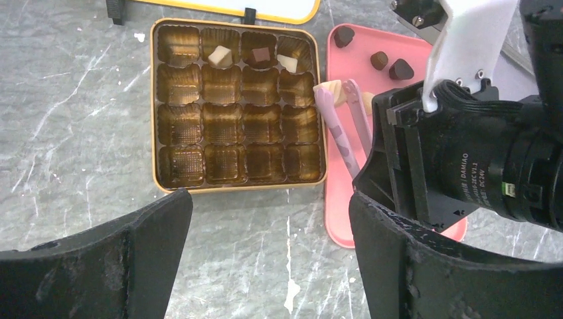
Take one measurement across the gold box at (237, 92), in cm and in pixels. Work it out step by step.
Real size: about 18.1 cm
Opposite edges: (235, 24), (240, 188)
Apparent size = sqrt((240 - 235)^2 + (188 - 24)^2) = 164 px
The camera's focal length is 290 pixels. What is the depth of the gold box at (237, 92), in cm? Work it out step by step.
Distance from the camera = focal length * real size / apparent size = 290 * 18.1 / 164 = 32.0 cm
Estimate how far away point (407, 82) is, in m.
0.43
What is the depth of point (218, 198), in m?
0.34
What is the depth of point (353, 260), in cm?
37.2
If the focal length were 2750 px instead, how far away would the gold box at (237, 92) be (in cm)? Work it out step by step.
Distance from the camera = focal length * real size / apparent size = 2750 * 18.1 / 164 = 303.5 cm
